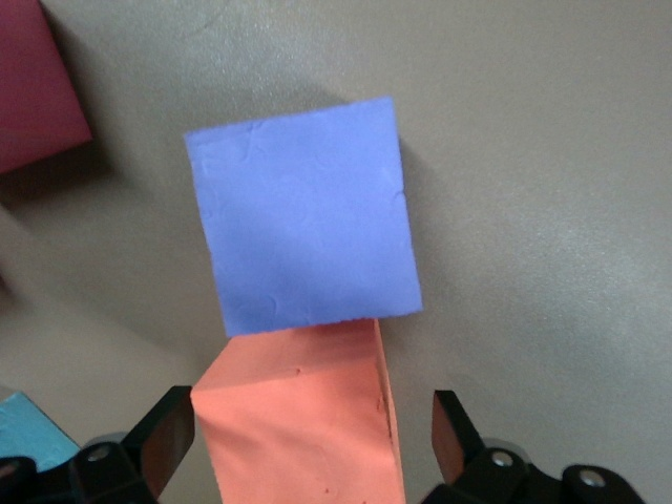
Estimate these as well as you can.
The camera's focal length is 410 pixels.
Q: move needed by the fingertips to reach the orange block at (x=295, y=408), gripper frame
A: Left: 0.3 centimeters; up: 1.8 centimeters; back: 3.6 centimeters
Q: How far off is the blue block at (x=301, y=200) from the hand's fingertips?
A: 9.4 centimeters
